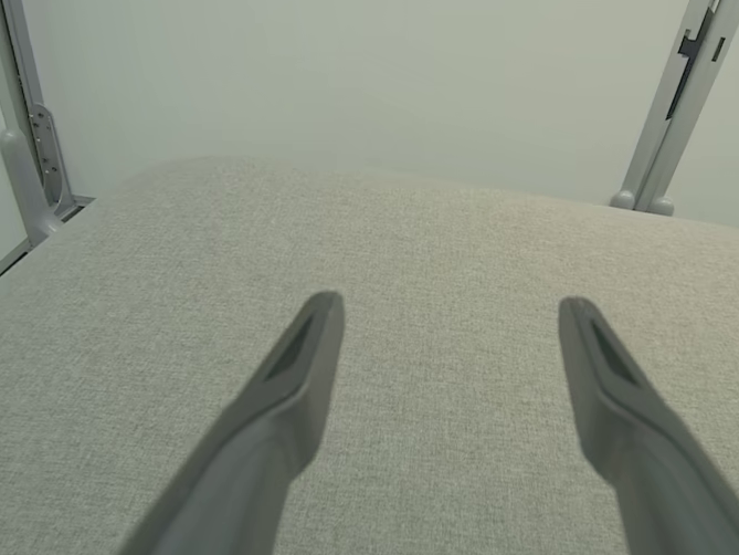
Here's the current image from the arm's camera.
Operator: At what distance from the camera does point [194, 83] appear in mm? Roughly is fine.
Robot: 886 mm
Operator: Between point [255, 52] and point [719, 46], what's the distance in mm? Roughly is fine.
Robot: 693 mm
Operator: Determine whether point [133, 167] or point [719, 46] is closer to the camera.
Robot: point [719, 46]
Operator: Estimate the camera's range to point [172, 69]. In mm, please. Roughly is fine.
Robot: 879 mm
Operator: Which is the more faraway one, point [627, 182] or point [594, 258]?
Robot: point [627, 182]
